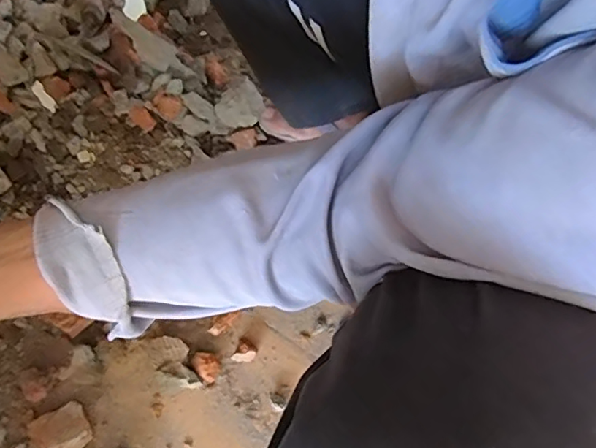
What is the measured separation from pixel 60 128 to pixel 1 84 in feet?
0.251

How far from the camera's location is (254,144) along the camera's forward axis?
640 millimetres

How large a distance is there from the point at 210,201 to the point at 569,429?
176mm

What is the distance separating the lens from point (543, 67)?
0.175m

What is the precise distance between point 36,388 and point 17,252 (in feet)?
0.854

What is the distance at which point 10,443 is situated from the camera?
44.1 centimetres

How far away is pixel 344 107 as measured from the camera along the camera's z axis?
22.08 inches

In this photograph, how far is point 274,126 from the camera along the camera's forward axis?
0.645 m

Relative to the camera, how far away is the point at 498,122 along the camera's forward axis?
0.181 metres

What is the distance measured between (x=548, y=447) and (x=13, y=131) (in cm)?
57.3

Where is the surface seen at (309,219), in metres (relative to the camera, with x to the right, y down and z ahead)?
(0.005, -0.002, 0.249)

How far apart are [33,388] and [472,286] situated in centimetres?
42.7

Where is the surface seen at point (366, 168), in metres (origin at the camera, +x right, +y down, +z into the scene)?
(0.028, -0.023, 0.228)

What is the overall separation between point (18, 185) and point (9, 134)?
58 mm

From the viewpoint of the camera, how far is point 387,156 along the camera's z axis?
228 millimetres

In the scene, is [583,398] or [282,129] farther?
[282,129]

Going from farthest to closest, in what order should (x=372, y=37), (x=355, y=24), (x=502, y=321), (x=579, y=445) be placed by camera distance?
(x=355, y=24)
(x=372, y=37)
(x=502, y=321)
(x=579, y=445)

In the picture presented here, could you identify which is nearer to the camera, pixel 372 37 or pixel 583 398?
pixel 583 398

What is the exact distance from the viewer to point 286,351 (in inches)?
20.47

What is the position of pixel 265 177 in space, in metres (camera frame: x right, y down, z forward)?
(-0.017, -0.023, 0.271)

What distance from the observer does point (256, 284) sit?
0.848 ft

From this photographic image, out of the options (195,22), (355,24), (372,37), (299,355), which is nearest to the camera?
(372,37)
